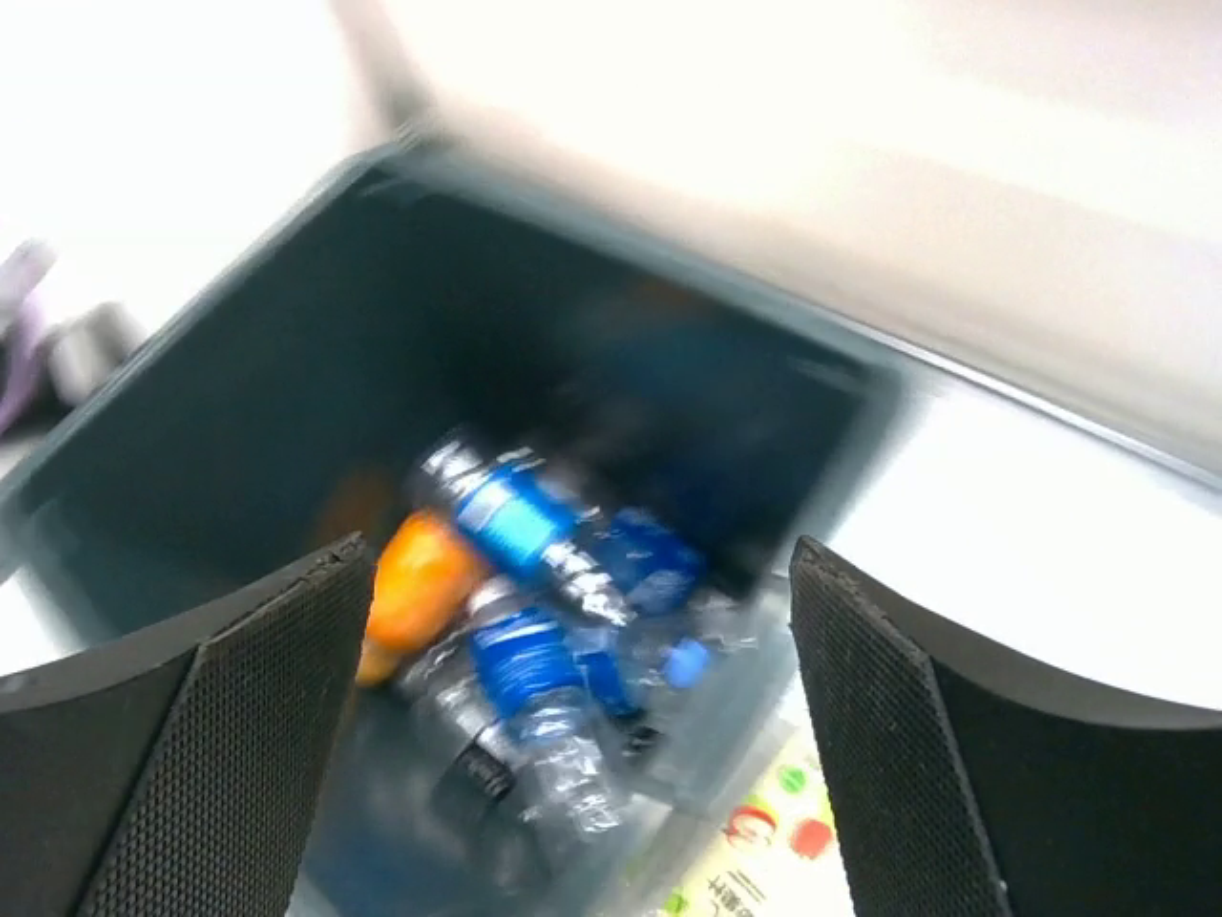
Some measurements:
Width across the labelled bottle at pixel (524,530), please. Write numbers in words.
Answer:
two inches
The labelled bottle at pixel (524,530) to the blue label at pixel (524,660), how far? Write numbers in words.
Answer:
three inches
The blue label at pixel (524,660): how wide? Write numbers in words.
Answer:
two inches
real length of the labelled bottle at pixel (524,530)? Write numbers in words.
Answer:
seven inches
